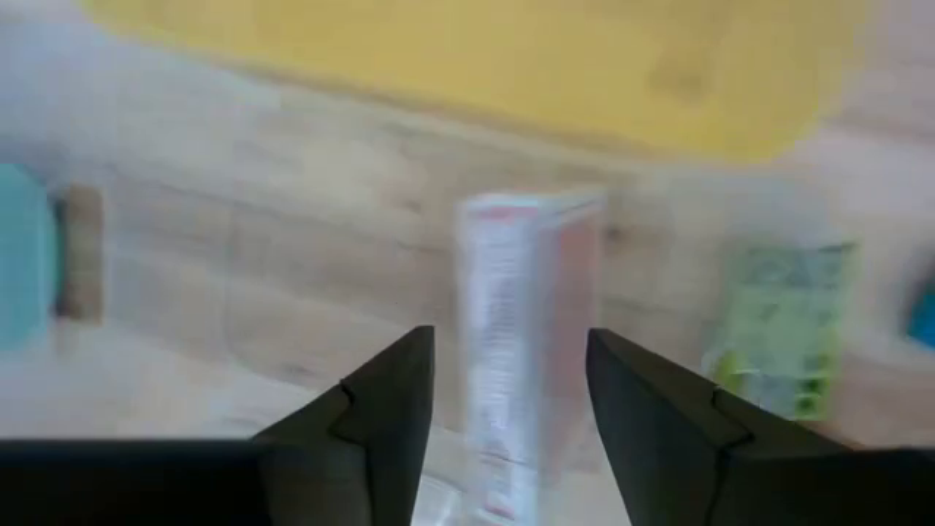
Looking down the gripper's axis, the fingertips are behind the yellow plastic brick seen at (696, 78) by 78 millimetres.
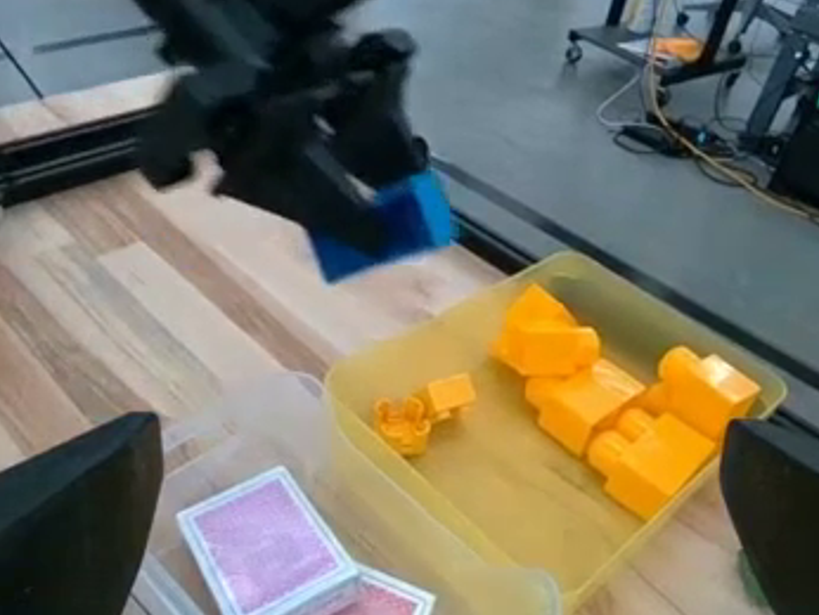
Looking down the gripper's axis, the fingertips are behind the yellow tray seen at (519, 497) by 318 millimetres.
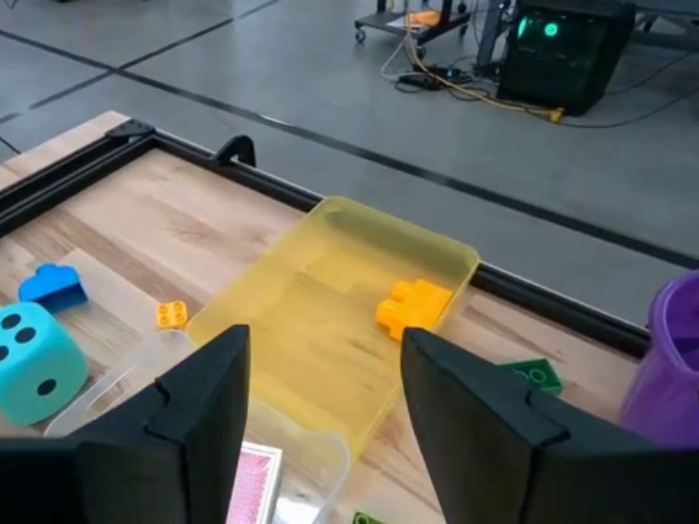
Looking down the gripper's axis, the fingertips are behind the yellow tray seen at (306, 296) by 393 millimetres.
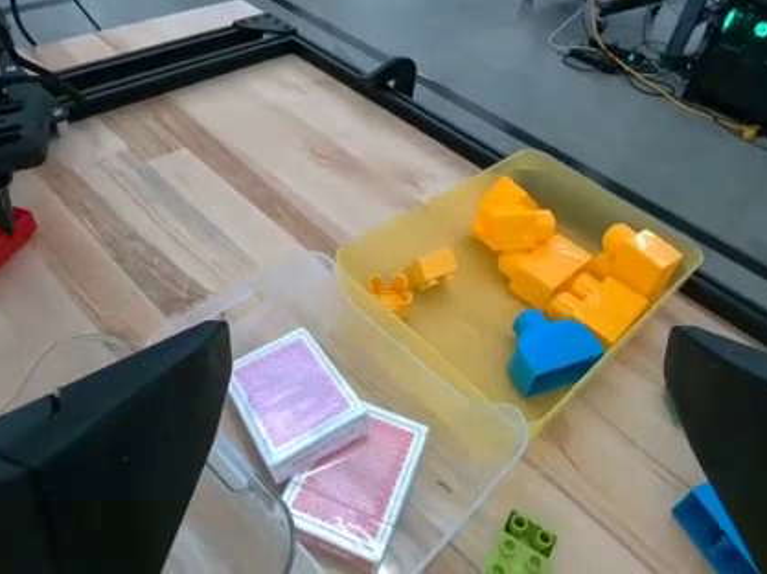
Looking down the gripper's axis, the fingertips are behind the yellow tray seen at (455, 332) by 331 millimetres.
